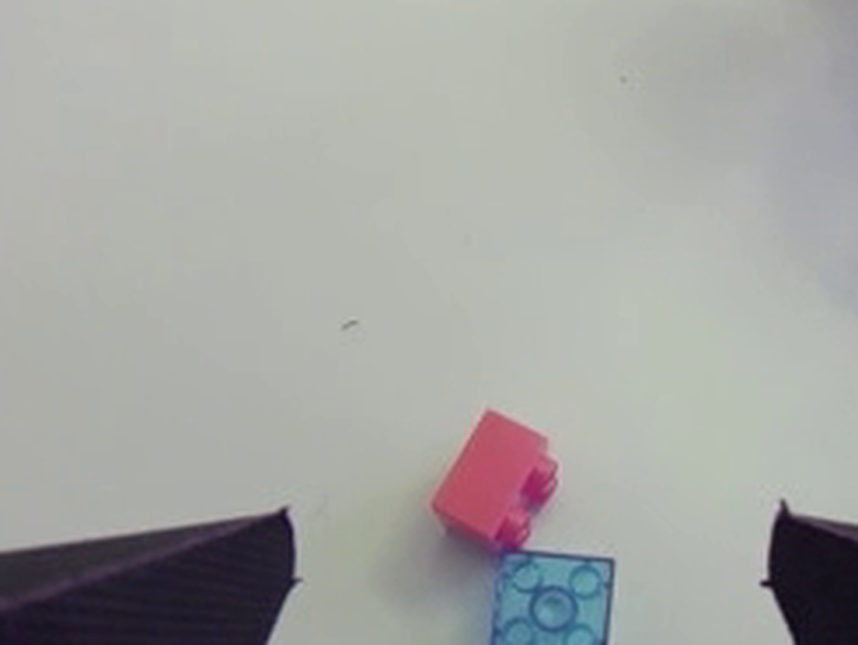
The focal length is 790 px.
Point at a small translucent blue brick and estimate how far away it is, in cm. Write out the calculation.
Pixel: (556, 590)
Edge pixels: (497, 603), (608, 614)
Apparent span = sqrt((608 - 497)^2 + (614 - 603)^2) = 112 px
Actual span: about 3.0 cm
Distance = focal length * actual span / apparent span = 790 * 3.0 / 112 = 21.2 cm
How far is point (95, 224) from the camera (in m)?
0.289
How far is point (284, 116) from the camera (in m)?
0.307
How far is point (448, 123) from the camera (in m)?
0.300
